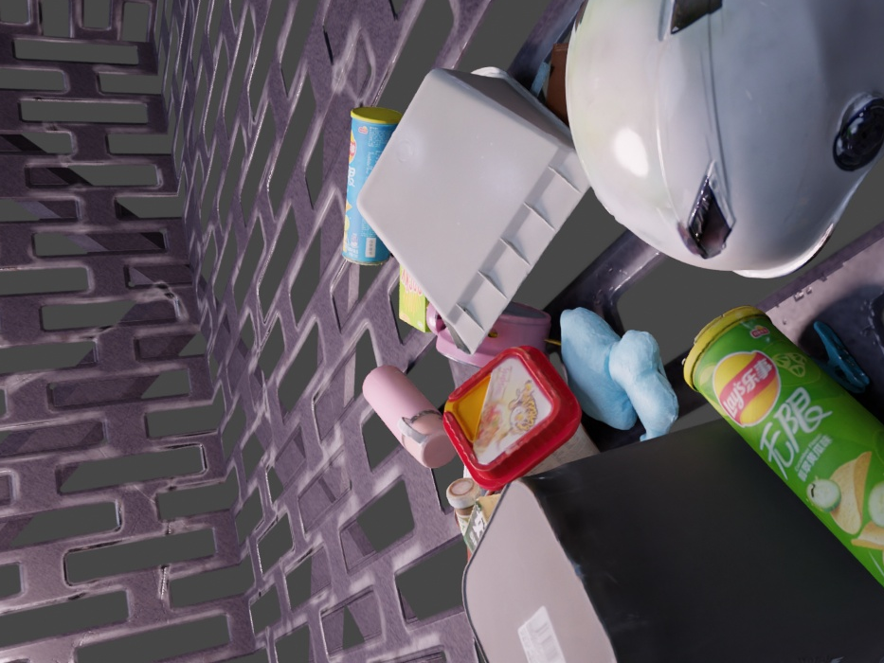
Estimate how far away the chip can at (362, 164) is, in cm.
121.7
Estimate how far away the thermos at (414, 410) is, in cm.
116.4
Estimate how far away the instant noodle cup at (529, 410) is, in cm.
81.1
